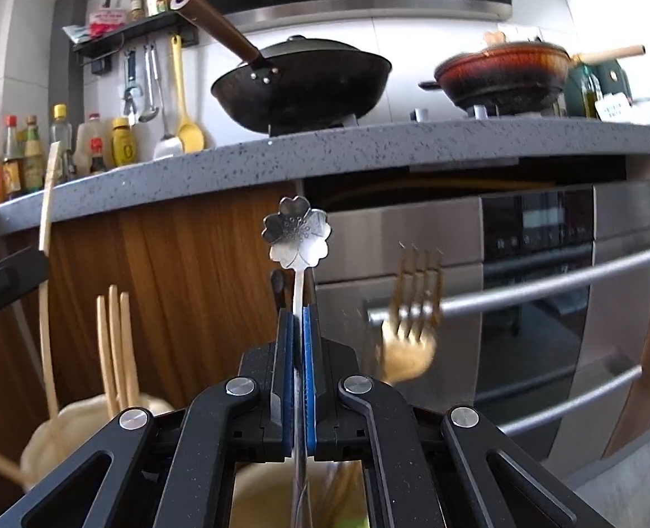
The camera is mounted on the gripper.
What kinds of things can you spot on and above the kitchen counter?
There are two pans, several bottles, and some hanging utensils, including a yellow one.
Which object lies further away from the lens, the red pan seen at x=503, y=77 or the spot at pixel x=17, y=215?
red pan seen at x=503, y=77
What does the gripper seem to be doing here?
It seems to be picking up or putting away a metal utensil with a flower-shaped end.
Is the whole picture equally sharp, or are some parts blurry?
Some parts are blurry
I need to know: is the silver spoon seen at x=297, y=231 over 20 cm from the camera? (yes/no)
No
